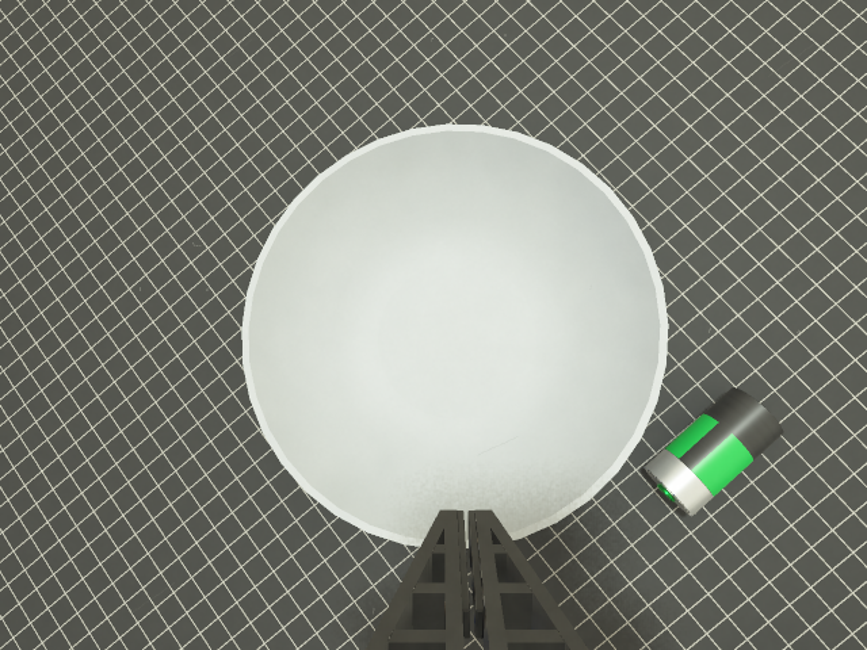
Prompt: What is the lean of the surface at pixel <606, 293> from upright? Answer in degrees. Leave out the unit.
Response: 43

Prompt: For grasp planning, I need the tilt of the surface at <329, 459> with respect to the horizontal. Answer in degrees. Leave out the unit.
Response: 54

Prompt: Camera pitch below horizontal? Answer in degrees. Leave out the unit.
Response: 78

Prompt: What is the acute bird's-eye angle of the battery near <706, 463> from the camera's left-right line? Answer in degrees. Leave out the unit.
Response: 42

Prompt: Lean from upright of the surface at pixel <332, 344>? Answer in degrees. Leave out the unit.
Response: 53

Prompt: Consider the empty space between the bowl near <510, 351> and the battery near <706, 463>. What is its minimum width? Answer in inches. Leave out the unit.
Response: 1

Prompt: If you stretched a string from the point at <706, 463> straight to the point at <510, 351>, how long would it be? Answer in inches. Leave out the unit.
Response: 4

